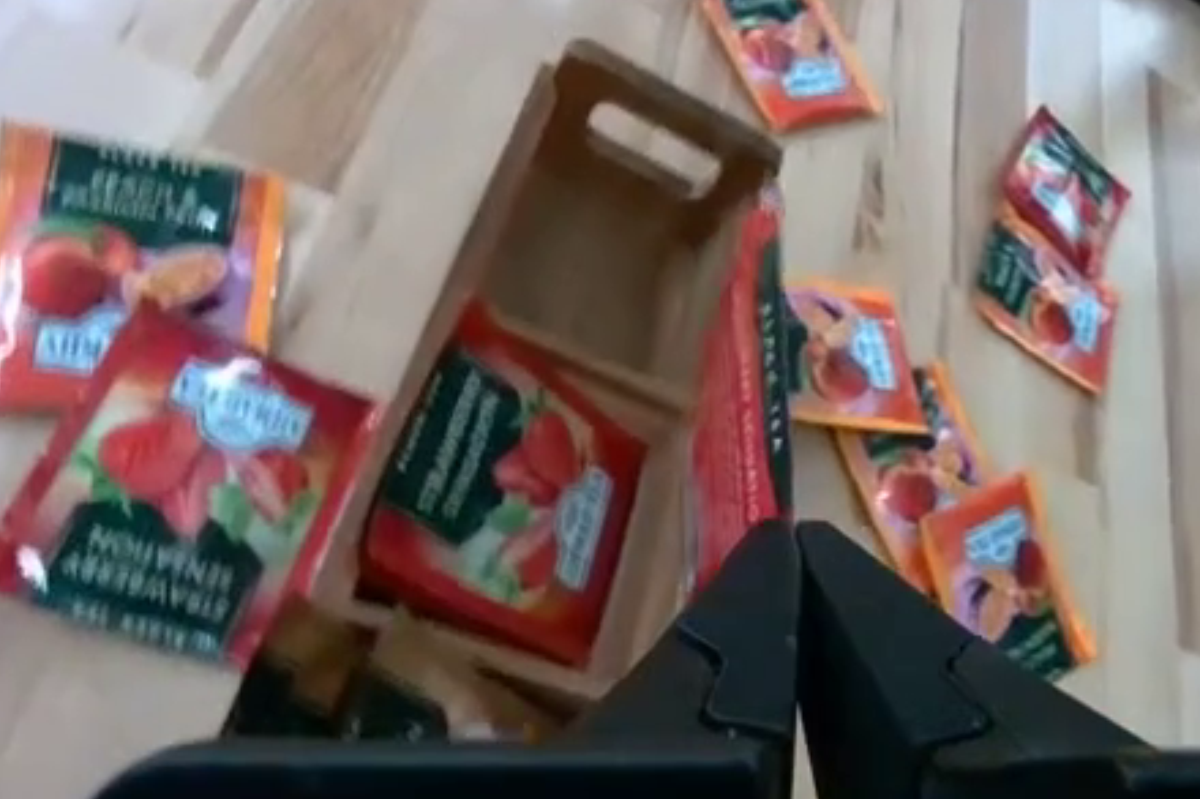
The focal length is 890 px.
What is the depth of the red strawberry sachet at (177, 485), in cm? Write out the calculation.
Actual span ≈ 7.4 cm
Endpoints: (114, 630), (239, 345)
Span in the image = √((239 - 114)² + (630 - 345)²) = 311 px
Depth = focal length · actual span / span in the image = 890 · 7.4 / 311 = 21.2 cm
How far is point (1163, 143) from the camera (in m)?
0.489
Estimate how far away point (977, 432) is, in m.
0.350
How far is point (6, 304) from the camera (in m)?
0.211
